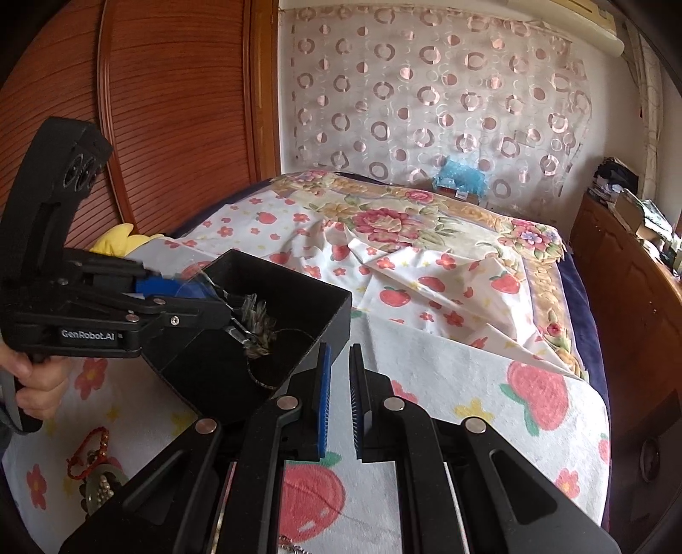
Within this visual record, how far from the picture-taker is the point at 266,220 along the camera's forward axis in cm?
90.9

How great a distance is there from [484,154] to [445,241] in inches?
45.00

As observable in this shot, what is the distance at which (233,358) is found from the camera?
0.202 metres

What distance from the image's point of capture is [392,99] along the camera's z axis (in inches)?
57.95

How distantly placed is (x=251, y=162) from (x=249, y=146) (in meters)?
0.084

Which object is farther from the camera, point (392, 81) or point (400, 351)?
point (392, 81)

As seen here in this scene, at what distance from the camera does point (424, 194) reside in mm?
1163

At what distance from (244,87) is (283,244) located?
819 millimetres

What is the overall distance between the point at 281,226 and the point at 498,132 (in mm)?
1579

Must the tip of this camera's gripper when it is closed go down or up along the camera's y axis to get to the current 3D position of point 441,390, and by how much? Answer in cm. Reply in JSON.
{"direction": "down", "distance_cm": 4.4}

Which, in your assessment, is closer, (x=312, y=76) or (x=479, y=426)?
(x=479, y=426)

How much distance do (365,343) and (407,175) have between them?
1.872m

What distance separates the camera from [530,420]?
0.498 ft

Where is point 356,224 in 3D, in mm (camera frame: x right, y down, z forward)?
(60, -230, 950)

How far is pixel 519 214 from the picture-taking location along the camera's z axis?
1522 mm

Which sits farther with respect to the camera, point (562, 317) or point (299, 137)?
point (299, 137)

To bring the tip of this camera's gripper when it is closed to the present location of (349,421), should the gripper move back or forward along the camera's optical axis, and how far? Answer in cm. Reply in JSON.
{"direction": "forward", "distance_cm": 3.9}

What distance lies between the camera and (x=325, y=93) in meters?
1.606

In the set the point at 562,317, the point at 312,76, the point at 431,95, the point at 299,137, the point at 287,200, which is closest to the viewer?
the point at 562,317

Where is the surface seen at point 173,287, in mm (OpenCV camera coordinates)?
(-114, 0, 155)

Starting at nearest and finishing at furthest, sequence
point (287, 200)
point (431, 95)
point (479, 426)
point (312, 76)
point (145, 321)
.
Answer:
1. point (479, 426)
2. point (145, 321)
3. point (287, 200)
4. point (431, 95)
5. point (312, 76)

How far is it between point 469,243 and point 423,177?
3.646 ft

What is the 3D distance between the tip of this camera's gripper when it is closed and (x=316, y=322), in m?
0.077

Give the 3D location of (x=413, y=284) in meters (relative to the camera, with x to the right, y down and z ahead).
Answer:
(0.193, -0.008, 0.676)

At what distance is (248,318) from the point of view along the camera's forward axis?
19.8 cm

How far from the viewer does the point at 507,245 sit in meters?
0.892

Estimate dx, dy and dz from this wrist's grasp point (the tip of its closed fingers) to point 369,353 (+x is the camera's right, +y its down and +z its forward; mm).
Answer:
(24, 18, 83)
